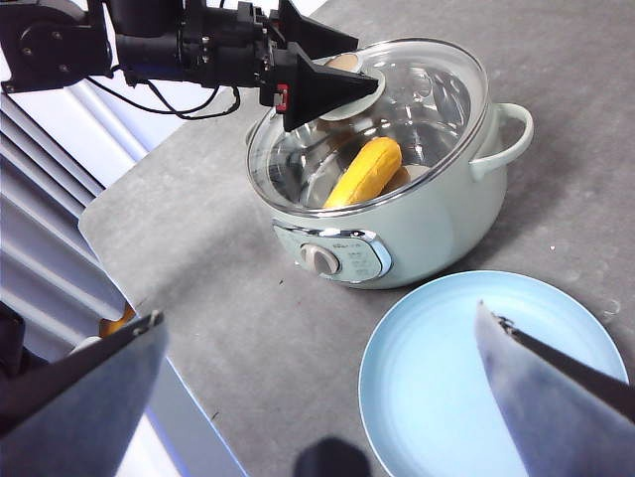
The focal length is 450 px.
| L/R of the lid at x=427, y=104 w.r.t. gripper | Right. |
| L/R of the corn at x=375, y=163 w.r.t. gripper | Right. |
| L/R of the light-blue plate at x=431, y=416 w.r.t. gripper | Right. |
| vertical fingertip jog to the lid at x=427, y=104 in wrist frame | Up: 0.03 m. |
